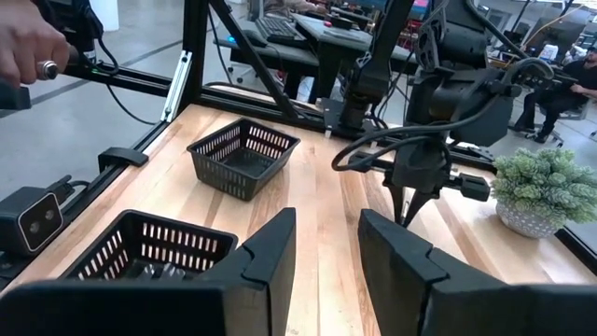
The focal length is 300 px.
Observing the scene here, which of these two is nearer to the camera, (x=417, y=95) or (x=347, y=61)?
(x=417, y=95)

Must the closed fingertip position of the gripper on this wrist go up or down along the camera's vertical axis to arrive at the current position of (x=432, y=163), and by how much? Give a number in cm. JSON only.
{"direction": "up", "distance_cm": 2.6}

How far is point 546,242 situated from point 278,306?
628mm

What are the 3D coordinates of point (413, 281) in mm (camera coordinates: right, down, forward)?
(24, 24, 64)

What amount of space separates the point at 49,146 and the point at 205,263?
6.832 ft

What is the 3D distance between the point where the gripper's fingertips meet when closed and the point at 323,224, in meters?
0.32

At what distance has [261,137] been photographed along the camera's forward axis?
0.52 metres

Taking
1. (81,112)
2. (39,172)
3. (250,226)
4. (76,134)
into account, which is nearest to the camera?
(250,226)

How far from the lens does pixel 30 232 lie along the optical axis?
267 mm

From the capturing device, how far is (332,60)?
104.0 centimetres

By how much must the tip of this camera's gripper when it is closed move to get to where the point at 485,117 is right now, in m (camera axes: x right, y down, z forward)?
(0.179, -0.073, 0.197)

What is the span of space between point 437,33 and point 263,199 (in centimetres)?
31.0

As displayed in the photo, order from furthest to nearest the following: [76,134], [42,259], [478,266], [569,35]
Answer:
1. [569,35]
2. [76,134]
3. [478,266]
4. [42,259]

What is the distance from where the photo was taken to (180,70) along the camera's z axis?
0.60 meters

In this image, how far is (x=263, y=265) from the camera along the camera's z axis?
0.212 feet

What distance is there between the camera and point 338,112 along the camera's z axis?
748 mm

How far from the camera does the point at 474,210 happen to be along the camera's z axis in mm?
554

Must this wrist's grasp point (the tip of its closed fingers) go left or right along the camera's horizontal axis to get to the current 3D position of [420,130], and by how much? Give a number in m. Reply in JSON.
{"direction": "right", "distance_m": 0.121}

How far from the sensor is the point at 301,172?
527 millimetres

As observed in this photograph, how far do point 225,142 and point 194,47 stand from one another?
0.824 ft

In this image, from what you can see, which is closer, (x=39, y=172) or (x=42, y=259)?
(x=42, y=259)

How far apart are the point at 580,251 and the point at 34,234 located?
74.8cm

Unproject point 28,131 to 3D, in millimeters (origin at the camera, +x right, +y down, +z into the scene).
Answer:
(-1702, -247, 1889)

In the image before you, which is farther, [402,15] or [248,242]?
[402,15]

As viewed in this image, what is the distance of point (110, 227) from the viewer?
0.863 ft

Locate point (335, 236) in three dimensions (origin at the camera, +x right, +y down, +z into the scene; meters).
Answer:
(0.049, 0.088, 0.405)

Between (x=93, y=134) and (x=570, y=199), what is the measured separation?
239.7 cm
